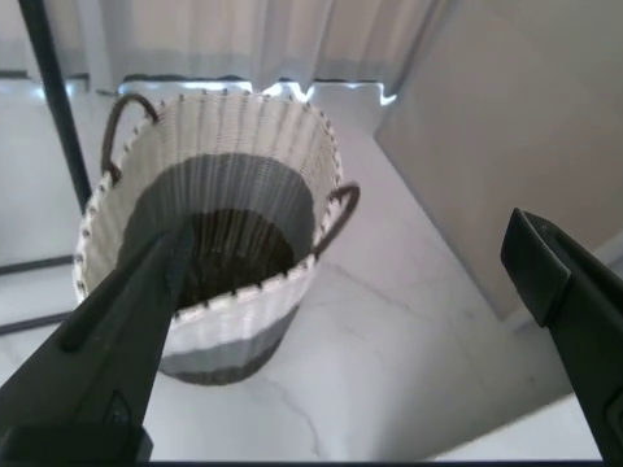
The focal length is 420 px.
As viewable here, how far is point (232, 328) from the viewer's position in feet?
1.858

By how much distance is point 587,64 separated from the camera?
885 mm

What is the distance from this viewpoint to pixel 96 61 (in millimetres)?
1220

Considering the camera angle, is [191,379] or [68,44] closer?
[191,379]

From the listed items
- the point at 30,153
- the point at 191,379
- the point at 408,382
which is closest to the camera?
the point at 191,379

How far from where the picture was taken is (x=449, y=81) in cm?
121.0

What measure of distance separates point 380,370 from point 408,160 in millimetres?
716

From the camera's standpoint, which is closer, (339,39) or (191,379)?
(191,379)

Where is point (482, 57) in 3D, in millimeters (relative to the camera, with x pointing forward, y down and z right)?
(1106, -467, 454)

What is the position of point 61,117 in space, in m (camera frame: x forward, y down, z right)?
(0.590, -0.162, -0.349)

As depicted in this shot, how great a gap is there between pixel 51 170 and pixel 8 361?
0.513 m

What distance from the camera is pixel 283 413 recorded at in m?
0.859

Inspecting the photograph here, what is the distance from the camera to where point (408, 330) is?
40.99 inches

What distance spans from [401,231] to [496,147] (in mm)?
345

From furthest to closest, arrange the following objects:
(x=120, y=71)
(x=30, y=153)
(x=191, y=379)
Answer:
(x=120, y=71) → (x=30, y=153) → (x=191, y=379)

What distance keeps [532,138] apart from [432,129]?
13.14 inches

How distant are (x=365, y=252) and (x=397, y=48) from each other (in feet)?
2.946

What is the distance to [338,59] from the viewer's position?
5.155 feet

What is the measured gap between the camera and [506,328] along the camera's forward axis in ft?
3.630

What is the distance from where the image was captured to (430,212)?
51.43 inches

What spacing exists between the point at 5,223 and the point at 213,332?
74.8 centimetres

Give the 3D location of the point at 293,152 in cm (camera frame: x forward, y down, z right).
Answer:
(85.9, -16.5, -3.5)

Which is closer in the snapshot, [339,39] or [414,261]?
[414,261]
